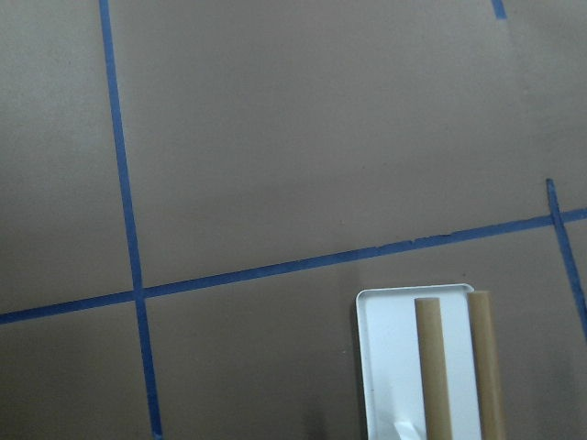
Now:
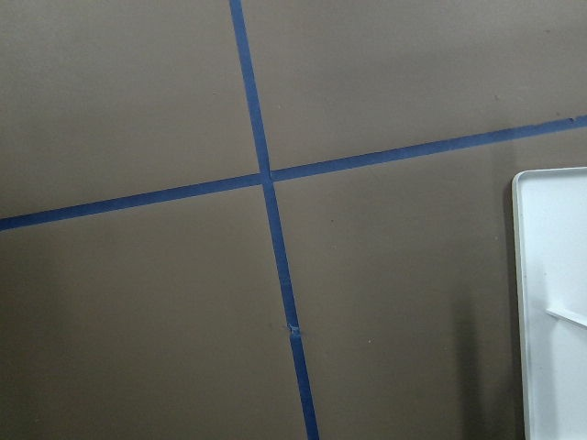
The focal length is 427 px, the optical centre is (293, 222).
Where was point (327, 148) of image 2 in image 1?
[193, 269]
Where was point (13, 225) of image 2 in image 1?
out of view
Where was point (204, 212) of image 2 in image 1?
[83, 325]
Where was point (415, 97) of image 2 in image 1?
[269, 223]
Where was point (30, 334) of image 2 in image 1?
out of view
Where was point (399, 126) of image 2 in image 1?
[256, 248]
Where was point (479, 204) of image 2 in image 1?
[327, 320]
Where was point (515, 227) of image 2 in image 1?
[361, 341]
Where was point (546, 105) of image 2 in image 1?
[386, 229]
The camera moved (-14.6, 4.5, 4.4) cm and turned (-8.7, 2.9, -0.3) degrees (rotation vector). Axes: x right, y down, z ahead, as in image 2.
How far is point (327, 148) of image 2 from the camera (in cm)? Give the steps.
Same point in image 1: (193, 269)
Lens distortion: small
Corrected for the turn = (193, 269) rotated by (8.7, -2.9, 0.3) degrees = (170, 204)
Shift in x = 170 - 327 = -157 px
Pixels from centre = 170 - 293 = -123 px
Depth = (focal length * move right - pixels from centre * move ahead) / shift = (427 * (-14.6) - (-123) * 4.4) / (-157) = (-6234.2 - (-541.2)) / (-157) = -5693 / (-157) = 36.3 cm
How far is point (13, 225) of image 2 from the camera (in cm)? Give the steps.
Same point in image 1: out of view, so can't triangulate
Depth by eye ~ 36.6 cm
